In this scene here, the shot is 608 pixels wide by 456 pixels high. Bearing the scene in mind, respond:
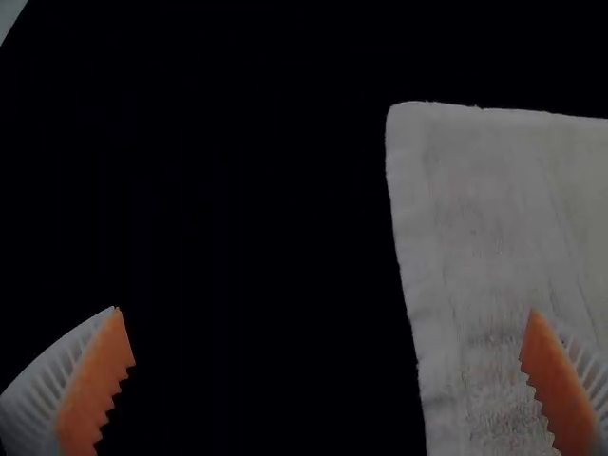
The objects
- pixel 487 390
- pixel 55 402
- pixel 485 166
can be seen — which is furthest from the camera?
pixel 485 166

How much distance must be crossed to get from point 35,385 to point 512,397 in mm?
179

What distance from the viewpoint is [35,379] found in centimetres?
9.1

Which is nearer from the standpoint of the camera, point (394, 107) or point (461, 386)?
point (461, 386)

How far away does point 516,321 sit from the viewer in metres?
0.214

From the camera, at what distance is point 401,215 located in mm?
244

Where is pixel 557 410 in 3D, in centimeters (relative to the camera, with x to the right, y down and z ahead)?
(5.1, 4.0, 10.3)

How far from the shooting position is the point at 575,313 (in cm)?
21.6

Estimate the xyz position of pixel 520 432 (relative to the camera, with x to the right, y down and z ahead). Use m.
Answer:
(0.078, 0.080, 0.189)

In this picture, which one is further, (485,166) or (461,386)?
(485,166)

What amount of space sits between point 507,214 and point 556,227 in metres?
0.027

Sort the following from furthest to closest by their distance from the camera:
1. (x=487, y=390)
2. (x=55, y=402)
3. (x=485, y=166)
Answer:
1. (x=485, y=166)
2. (x=487, y=390)
3. (x=55, y=402)

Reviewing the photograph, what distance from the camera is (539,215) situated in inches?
9.55

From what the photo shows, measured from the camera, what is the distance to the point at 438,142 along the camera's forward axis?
0.265 meters

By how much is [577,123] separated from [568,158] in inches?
1.21

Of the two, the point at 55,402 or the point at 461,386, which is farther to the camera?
the point at 461,386

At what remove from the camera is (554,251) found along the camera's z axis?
23.2 centimetres

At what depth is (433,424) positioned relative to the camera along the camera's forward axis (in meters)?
0.194

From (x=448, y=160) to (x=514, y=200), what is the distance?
40 mm

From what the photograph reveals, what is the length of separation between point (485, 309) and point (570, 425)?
125mm

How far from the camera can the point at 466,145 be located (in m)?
0.263

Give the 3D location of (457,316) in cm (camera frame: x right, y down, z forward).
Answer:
(5.4, 3.4, 21.8)
